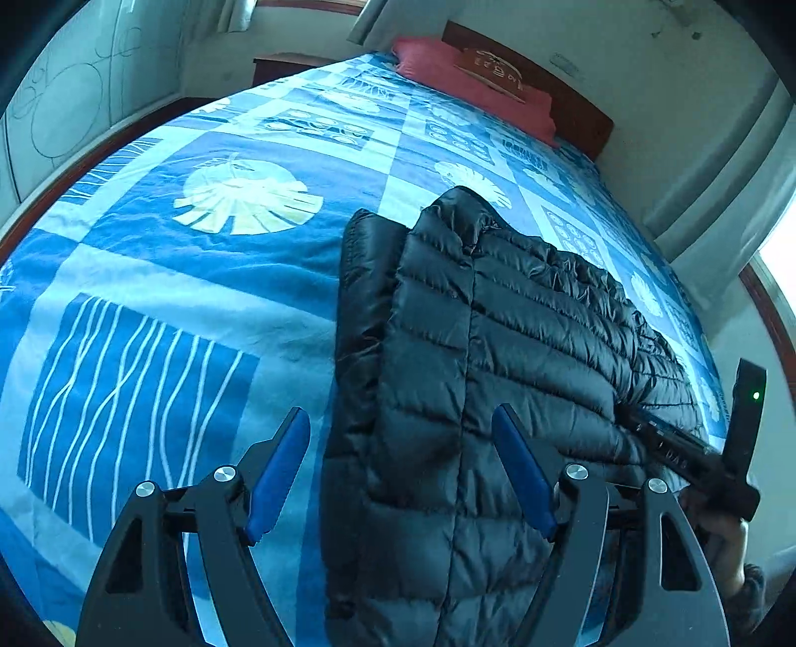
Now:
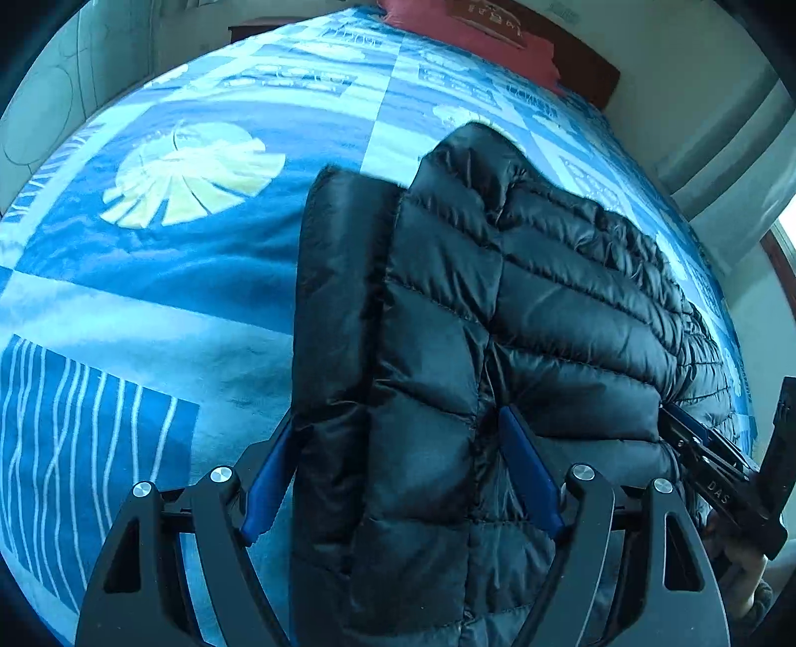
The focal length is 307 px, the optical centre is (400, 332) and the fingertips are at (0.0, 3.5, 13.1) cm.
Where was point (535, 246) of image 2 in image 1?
[497, 269]
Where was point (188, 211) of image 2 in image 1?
[251, 227]
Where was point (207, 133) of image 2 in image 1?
[259, 169]
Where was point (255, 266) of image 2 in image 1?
[304, 273]
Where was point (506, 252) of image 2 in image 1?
[476, 269]
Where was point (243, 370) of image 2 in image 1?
[295, 337]
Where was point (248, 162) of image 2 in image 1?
[294, 198]
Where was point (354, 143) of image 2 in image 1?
[372, 192]
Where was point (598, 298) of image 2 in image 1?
[545, 305]
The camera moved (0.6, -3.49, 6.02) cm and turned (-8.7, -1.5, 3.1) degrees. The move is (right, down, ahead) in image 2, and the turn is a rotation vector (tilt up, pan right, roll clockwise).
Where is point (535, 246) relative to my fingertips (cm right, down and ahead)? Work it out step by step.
In image 1: (497, 269)
Lens distortion: too large to triangulate
Estimated depth ~ 12.9 cm
Right of the camera ~ 6.3 cm
Down from the camera ~ -4.0 cm
Offset = (right, down, depth) - fingertips = (6.3, -4.0, 12.9) - (0.0, 3.5, 13.1) = (6.3, -7.5, -0.2) cm
Between the fingers? no
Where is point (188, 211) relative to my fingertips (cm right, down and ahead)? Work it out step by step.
In image 1: (251, 227)
Lens distortion: too large to triangulate
Estimated depth ~ 13.1 cm
Right of the camera ~ -11.9 cm
Down from the camera ~ -6.7 cm
Offset = (right, down, depth) - fingertips = (-11.9, -6.7, 13.1) - (0.0, 3.5, 13.1) = (-11.9, -10.2, 0.0) cm
Between the fingers? no
